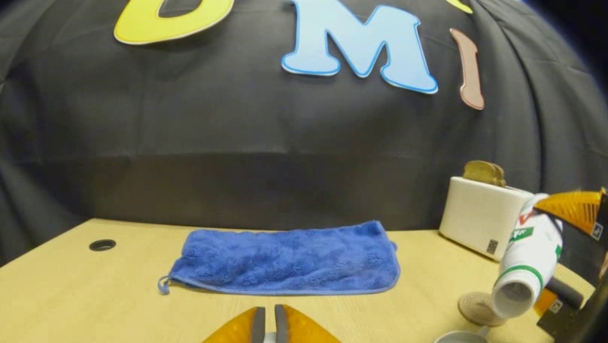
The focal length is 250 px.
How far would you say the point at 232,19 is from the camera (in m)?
0.46

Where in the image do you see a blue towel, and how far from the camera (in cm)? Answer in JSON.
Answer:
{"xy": [284, 258], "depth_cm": 34.7}

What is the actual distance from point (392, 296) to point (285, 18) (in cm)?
67.5

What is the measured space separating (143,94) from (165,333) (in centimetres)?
53.6

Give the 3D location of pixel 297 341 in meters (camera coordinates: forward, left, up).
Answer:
(0.076, 0.000, -0.076)

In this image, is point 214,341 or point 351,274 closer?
point 214,341

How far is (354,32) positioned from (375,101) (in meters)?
0.22

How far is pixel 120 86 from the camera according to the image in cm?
42.4

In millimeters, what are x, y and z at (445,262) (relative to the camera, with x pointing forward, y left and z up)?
(405, -301, -195)

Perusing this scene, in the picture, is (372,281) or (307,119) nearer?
(372,281)

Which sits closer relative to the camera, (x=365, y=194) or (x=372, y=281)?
(x=372, y=281)

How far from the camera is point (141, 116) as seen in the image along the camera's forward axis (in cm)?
45.3

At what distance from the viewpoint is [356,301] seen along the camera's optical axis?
27.9cm

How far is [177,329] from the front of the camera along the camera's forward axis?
17.9 cm

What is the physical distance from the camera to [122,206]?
48.3 cm

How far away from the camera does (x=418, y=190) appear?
1.929 ft

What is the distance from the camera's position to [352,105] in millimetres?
528

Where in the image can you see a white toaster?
(484,215)

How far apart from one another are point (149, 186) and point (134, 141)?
12.9 centimetres
